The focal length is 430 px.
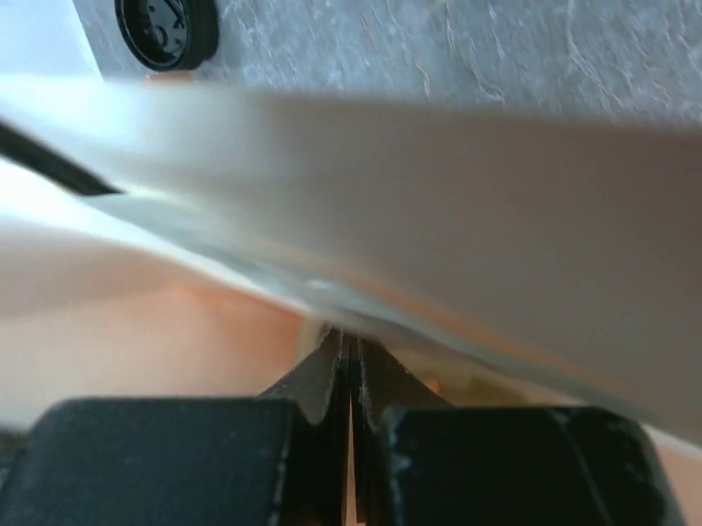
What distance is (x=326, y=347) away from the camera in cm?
10.4

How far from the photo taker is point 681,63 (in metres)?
0.20

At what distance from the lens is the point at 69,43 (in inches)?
23.97

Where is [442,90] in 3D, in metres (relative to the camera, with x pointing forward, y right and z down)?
(0.281, 0.056, -0.115)

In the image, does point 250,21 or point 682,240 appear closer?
point 682,240

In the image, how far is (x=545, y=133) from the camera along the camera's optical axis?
0.25m

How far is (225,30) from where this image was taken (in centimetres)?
40.4

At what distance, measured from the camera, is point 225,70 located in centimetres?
42.7

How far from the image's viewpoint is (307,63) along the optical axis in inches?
13.79

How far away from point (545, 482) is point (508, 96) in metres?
0.26

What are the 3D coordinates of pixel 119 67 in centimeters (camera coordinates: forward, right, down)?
(58.0, -32.5, -26.9)

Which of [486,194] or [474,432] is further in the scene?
[486,194]

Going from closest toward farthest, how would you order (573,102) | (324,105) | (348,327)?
(348,327) < (573,102) < (324,105)

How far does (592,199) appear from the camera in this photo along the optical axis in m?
0.24

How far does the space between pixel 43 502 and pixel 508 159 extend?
275 millimetres

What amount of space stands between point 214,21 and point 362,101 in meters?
0.18

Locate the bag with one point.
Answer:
[362, 219]

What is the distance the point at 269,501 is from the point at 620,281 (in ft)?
0.84
